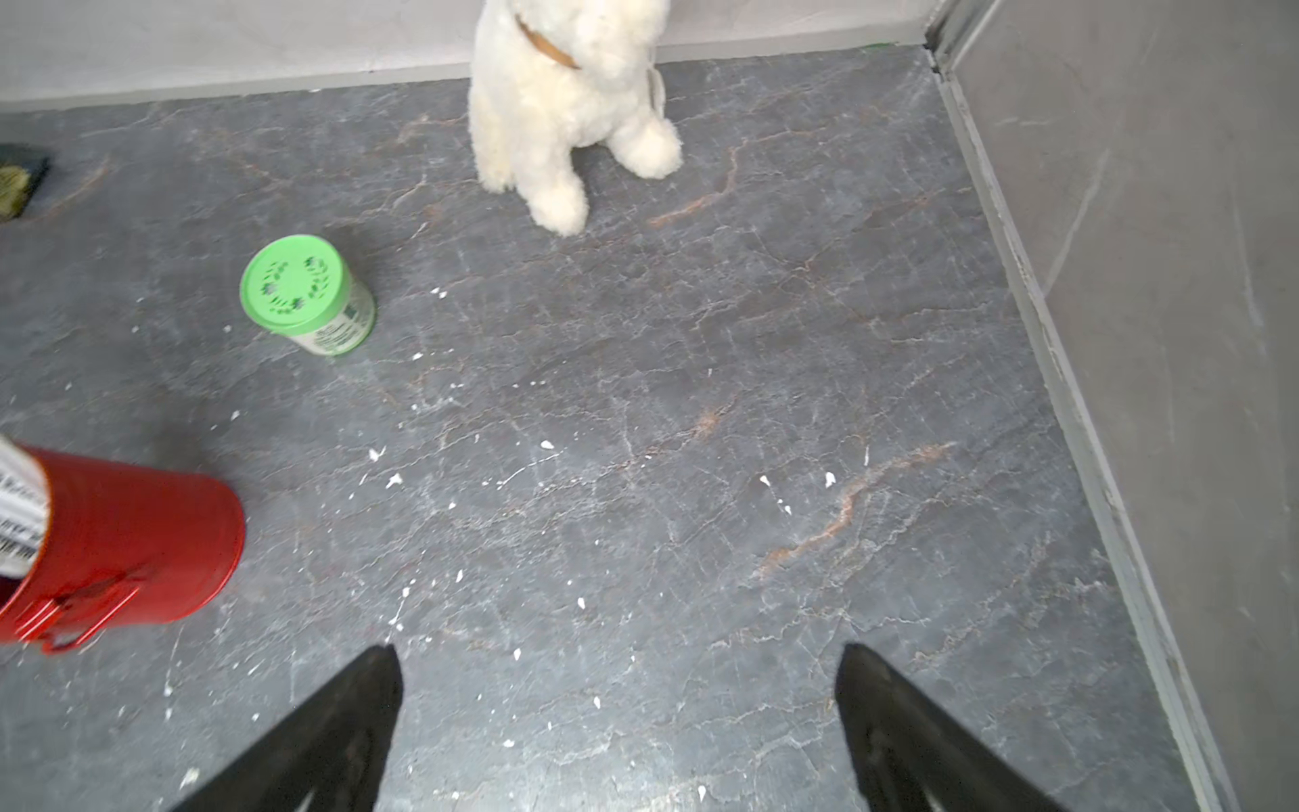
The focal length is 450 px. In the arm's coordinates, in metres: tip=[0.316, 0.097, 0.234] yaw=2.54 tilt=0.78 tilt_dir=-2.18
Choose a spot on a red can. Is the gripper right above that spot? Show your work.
Red can: at (142, 548)
Going straight down, the gripper lands at: (624, 598)
Gap right in the picture: about -0.259 m
Gap up in the picture: about 0.024 m
Picture right, in the arm's axes = (cos(yaw), sin(yaw)) = (cos(2.54), sin(2.54)) = (-0.824, 0.566)
Picture up, in the arm's axes = (-sin(yaw), cos(yaw)) = (-0.566, -0.824)
Move = gap right * picture right + gap up * picture up = -0.259 * (-0.824, 0.566) + 0.024 * (-0.566, -0.824) = (0.200, -0.166) m
Goal = tip + move = (0.316, 0.097) + (0.200, -0.166) = (0.516, -0.069) m
Length of the move = sqrt(0.200^2 + (-0.166)^2) = 0.260 m
Lined up (within 0.02 m)? 0.260 >= 0.02, so no
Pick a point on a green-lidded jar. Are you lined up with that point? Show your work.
Green-lidded jar: at (304, 297)
Going straight down, the gripper lands at: (624, 598)
Gap right in the picture: about -0.219 m
Gap up in the picture: about 0.177 m
Picture right, in the arm's axes = (cos(yaw), sin(yaw)) = (cos(2.54), sin(2.54)) = (-0.824, 0.566)
Picture up, in the arm's axes = (-sin(yaw), cos(yaw)) = (-0.566, -0.824)
Move = gap right * picture right + gap up * picture up = -0.219 * (-0.824, 0.566) + 0.177 * (-0.566, -0.824) = (0.080, -0.270) m
Goal = tip + move = (0.316, 0.097) + (0.080, -0.270) = (0.396, -0.173) m
Length of the move = sqrt(0.080^2 + (-0.270)^2) = 0.282 m
Lined up (within 0.02 m)? 0.282 >= 0.02, so no
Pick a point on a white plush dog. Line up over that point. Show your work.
White plush dog: at (565, 88)
Going straight down, the gripper lands at: (624, 598)
Gap right in the picture: about -0.041 m
Gap up in the picture: about 0.286 m
Picture right, in the arm's axes = (cos(yaw), sin(yaw)) = (cos(2.54), sin(2.54)) = (-0.824, 0.566)
Picture up, in the arm's axes = (-sin(yaw), cos(yaw)) = (-0.566, -0.824)
Move = gap right * picture right + gap up * picture up = -0.041 * (-0.824, 0.566) + 0.286 * (-0.566, -0.824) = (-0.128, -0.259) m
Goal = tip + move = (0.316, 0.097) + (-0.128, -0.259) = (0.188, -0.162) m
Length of the move = sqrt((-0.128)^2 + (-0.259)^2) = 0.289 m
Lined up already (within 0.02 m)? 0.289 >= 0.02, so no
